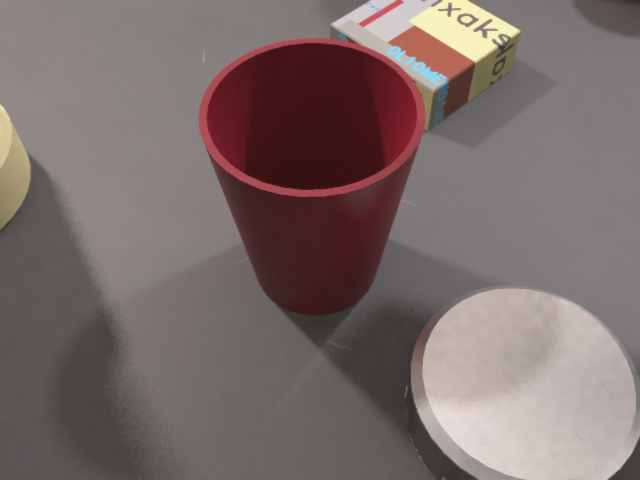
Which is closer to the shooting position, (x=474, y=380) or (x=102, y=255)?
(x=474, y=380)

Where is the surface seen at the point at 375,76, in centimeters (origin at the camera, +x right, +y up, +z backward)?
(2.2, 6.4, -28.3)

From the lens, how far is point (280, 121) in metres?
0.306

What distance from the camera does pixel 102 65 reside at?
0.424 m

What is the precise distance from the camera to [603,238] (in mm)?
345

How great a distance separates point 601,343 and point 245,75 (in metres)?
0.171

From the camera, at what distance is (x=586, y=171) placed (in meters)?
0.370

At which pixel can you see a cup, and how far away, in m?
(313,143), 0.318 m

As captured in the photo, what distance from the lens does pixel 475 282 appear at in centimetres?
33.0

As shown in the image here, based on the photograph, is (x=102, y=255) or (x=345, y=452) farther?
(x=102, y=255)

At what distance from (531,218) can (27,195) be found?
0.253 meters

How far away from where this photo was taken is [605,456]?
0.807 feet

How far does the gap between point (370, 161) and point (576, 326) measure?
0.108m

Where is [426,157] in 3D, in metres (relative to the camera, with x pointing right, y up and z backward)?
(0.056, 0.043, -0.377)

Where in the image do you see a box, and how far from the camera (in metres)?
[435,47], 0.386 metres

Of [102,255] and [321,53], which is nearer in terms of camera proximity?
[321,53]

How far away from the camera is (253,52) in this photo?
28.0 cm

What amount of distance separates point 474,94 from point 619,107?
8.0cm

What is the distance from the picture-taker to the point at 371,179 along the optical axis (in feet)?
0.787
